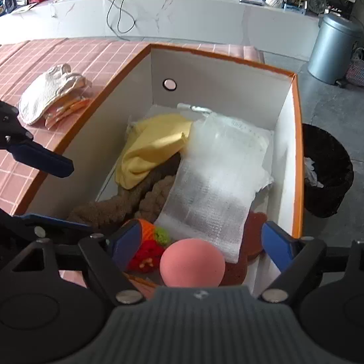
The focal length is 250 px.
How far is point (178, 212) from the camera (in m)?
0.251
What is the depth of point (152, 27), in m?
1.382
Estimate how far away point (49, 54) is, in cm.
52.3
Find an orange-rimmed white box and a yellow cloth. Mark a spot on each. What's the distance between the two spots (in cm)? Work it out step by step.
Orange-rimmed white box: at (223, 88), depth ≈ 34.6 cm
Yellow cloth: at (154, 148), depth ≈ 25.3 cm
Offset in the image plane ≈ 12.4 cm
Depth offset = 34.6 - 25.3 = 9.3 cm
Distance = √(offset in the image plane² + depth offset²) = √(12.4² + 9.3²) = 15.5 cm
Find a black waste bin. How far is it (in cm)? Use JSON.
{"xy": [328, 171], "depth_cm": 67.1}
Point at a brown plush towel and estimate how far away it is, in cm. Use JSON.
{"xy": [141, 194], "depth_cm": 26.7}
